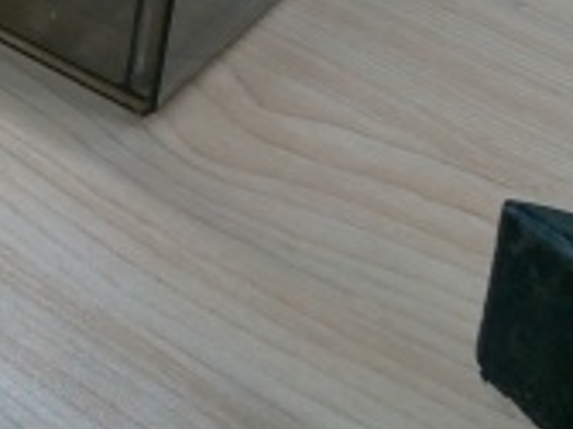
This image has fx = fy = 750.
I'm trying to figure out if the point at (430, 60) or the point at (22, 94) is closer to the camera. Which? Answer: point at (22, 94)
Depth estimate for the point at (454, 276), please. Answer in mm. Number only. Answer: 164
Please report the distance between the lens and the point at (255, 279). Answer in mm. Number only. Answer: 149
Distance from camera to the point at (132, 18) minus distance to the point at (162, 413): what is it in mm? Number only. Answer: 30
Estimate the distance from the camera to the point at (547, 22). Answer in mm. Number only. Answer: 241
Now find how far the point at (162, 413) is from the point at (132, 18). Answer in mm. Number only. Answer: 82
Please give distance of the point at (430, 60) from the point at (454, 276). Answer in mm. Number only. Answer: 75
